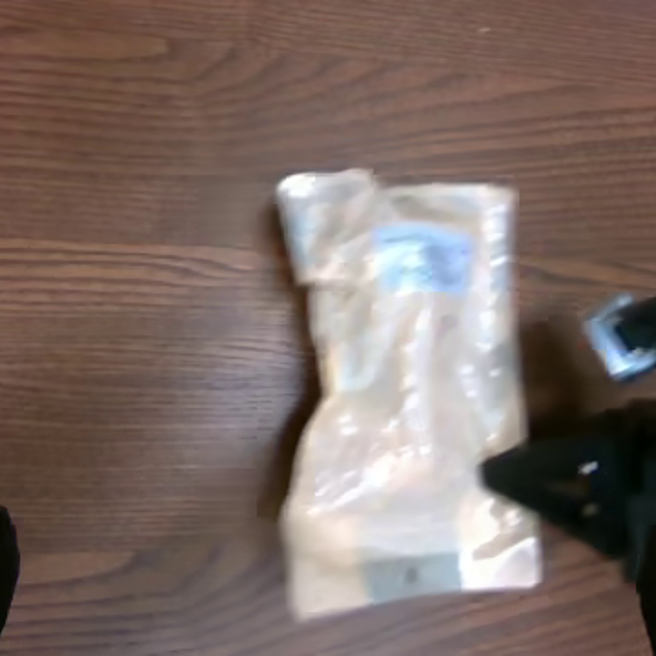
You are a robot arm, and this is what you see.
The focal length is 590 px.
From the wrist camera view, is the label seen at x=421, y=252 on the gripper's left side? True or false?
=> False.
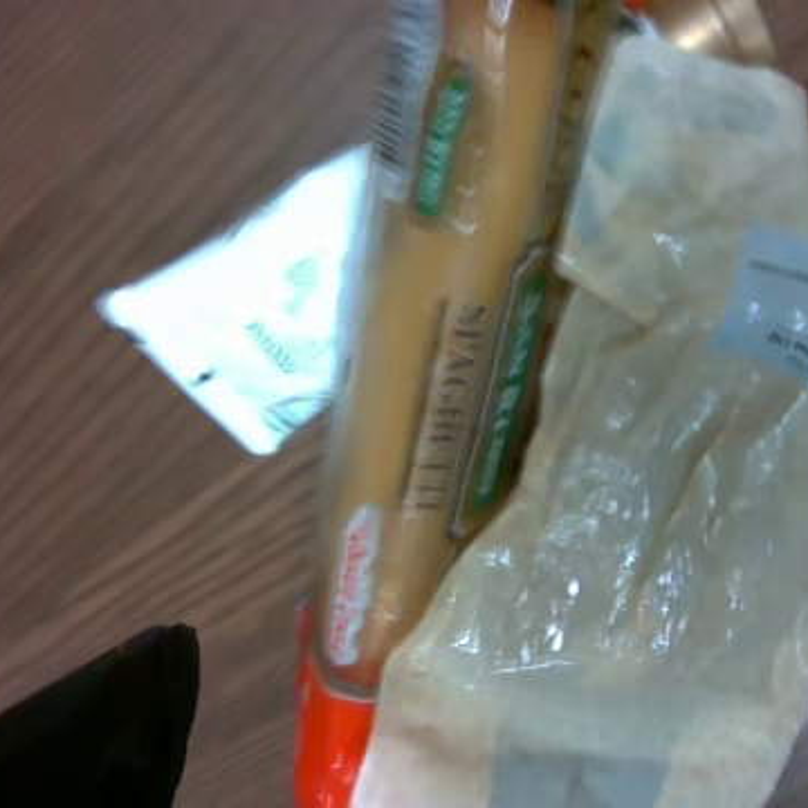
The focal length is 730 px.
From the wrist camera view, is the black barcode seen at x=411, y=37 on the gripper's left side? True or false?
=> True.
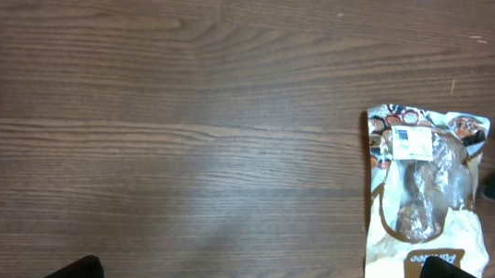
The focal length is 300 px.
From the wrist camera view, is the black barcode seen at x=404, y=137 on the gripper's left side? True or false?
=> False.
